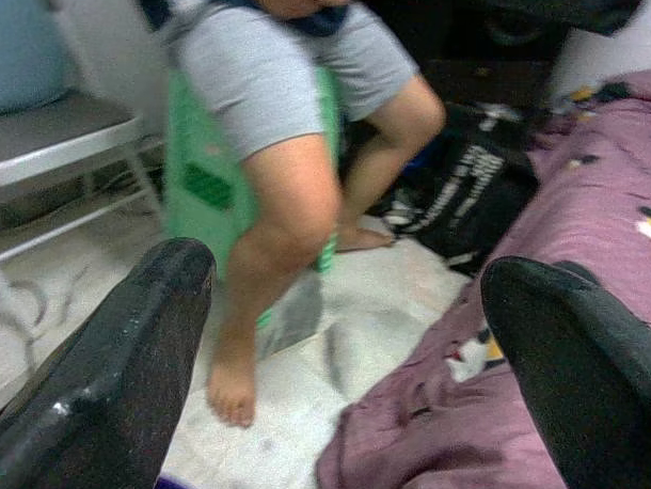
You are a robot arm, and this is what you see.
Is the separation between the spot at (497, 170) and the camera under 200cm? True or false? True
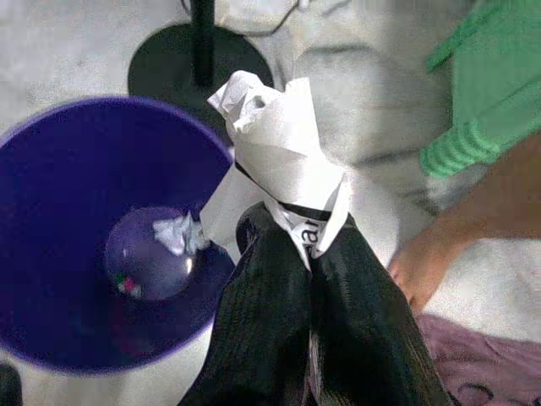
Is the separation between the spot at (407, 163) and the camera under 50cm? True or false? False
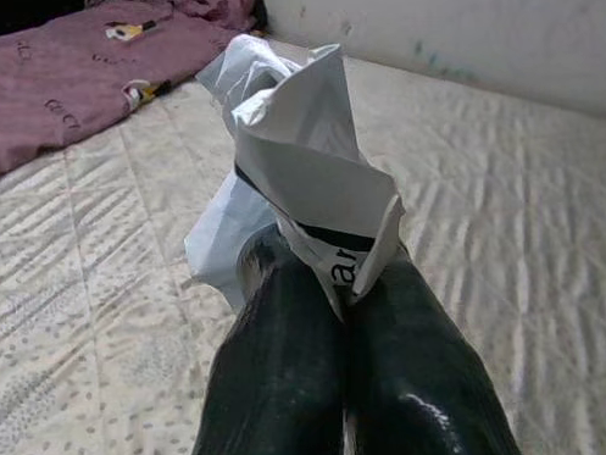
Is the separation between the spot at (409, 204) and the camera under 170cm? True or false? True
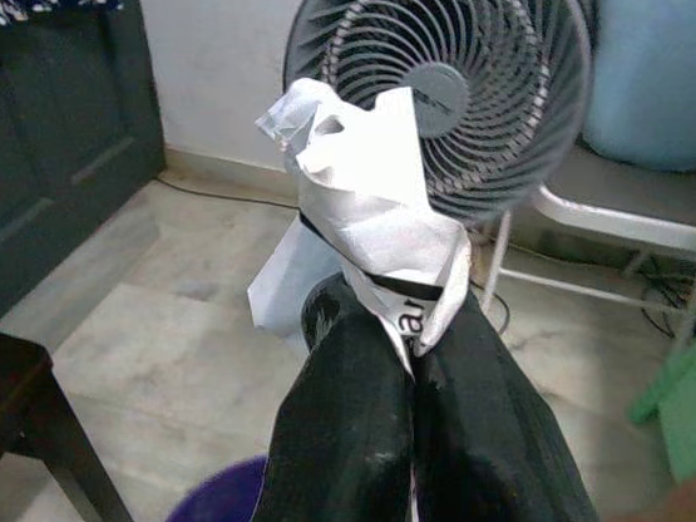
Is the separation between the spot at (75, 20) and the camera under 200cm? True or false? True
